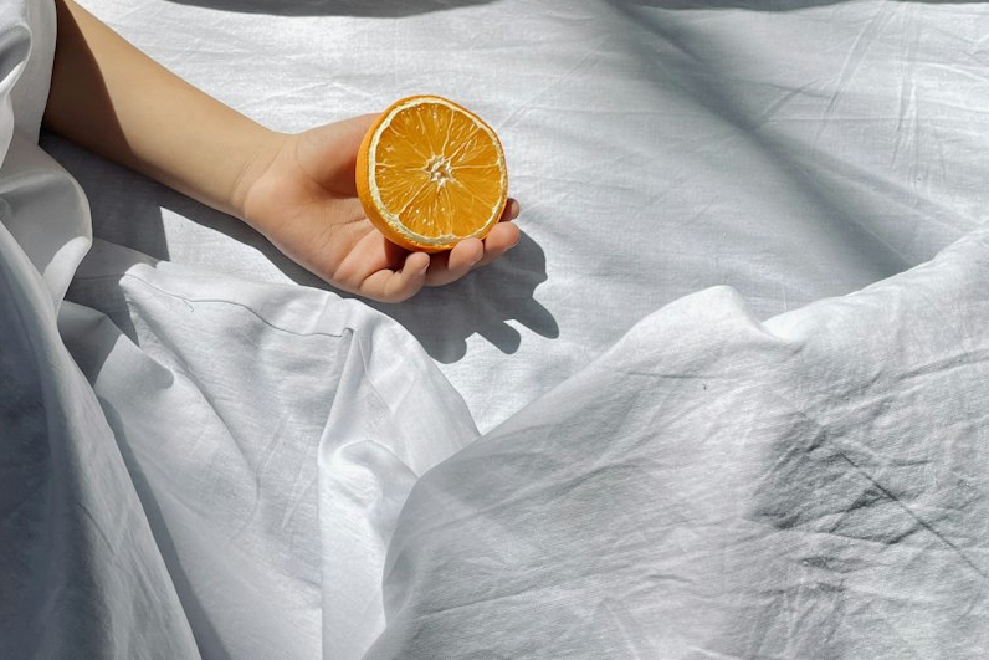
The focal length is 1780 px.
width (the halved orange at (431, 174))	7.2 centimeters.
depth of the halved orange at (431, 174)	83.9 centimeters.
